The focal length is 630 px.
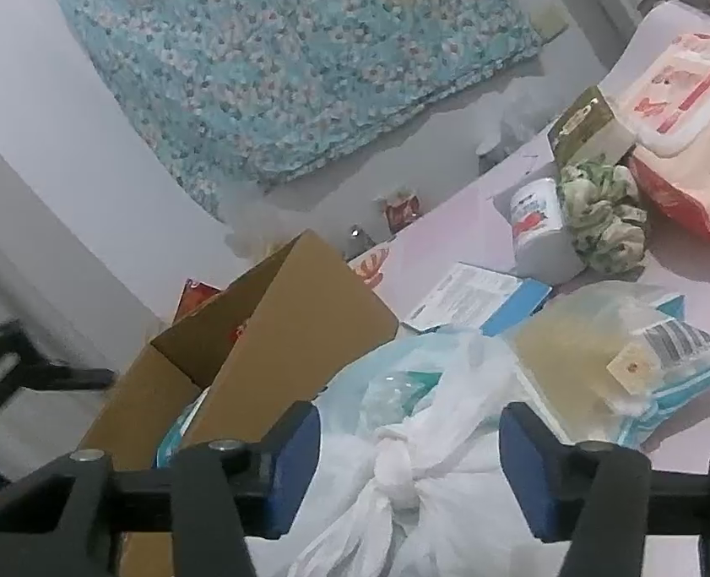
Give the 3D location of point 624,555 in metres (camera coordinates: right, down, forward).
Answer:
(0.031, 0.031, 0.065)

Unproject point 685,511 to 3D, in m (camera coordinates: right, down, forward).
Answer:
(0.049, 0.033, 0.082)

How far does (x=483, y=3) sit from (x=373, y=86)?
39.4 centimetres

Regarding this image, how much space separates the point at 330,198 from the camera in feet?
6.178

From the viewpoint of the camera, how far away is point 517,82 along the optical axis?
1.692 m

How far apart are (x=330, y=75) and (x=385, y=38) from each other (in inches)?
7.49

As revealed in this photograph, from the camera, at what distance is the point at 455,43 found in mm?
1674

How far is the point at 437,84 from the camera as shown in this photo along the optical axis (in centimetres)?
172.4

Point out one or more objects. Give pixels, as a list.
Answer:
- box [263,337]
- white bag [398,497]
- clear packet [600,344]

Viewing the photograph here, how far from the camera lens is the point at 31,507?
8.1 centimetres

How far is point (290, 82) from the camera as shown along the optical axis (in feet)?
5.820

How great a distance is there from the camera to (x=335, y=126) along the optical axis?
5.917ft

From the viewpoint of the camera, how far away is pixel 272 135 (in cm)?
183.4
